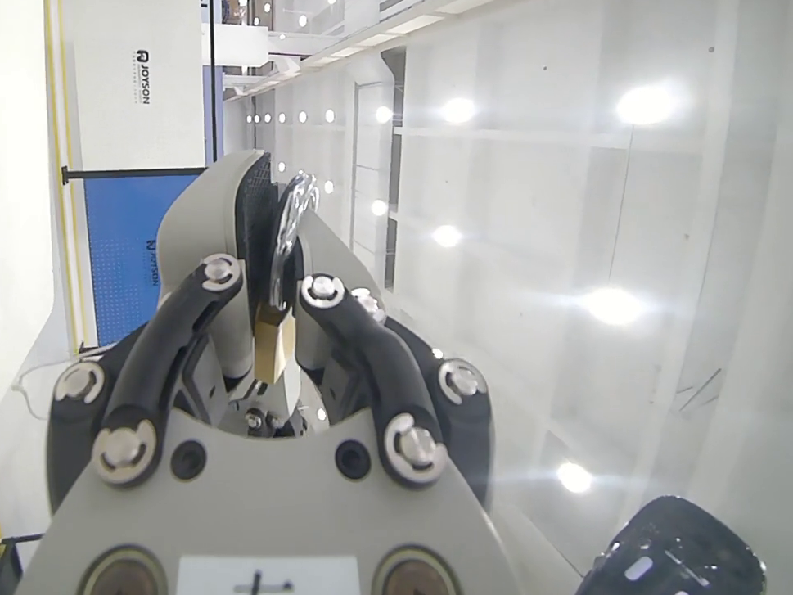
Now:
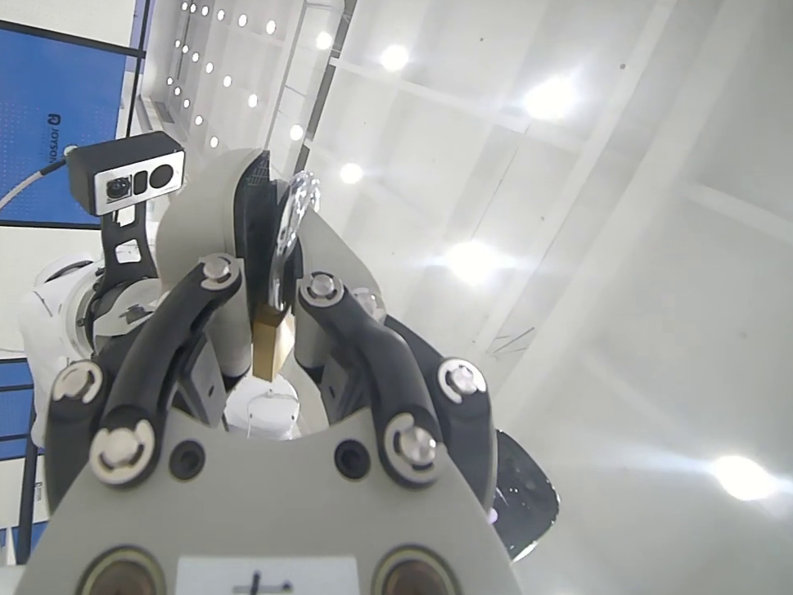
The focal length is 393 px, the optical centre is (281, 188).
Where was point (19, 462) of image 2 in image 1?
out of view
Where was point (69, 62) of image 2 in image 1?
[158, 192]
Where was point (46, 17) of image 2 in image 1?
[134, 159]
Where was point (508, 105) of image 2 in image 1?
[599, 124]
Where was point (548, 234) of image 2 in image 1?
[699, 252]
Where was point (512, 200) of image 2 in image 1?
[642, 223]
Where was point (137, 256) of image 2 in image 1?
hidden
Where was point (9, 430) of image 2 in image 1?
hidden
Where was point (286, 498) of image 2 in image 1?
on the gripper
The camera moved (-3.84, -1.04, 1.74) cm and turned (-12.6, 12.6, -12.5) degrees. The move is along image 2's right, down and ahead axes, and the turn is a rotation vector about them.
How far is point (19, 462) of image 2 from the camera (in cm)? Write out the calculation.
Same point in image 1: out of view, so can't triangulate
Estimated depth ~ 431.1 cm
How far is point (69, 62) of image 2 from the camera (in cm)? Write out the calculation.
Same point in image 1: (158, 192)
Lens distortion: small
Without the rotation = (158, 192) rotated by (12.6, -12.6, 12.5) degrees = (61, 59)
Parallax in x = 61 - 69 = -8 px, too small to triangulate
Estimated depth ~ 262.0 cm
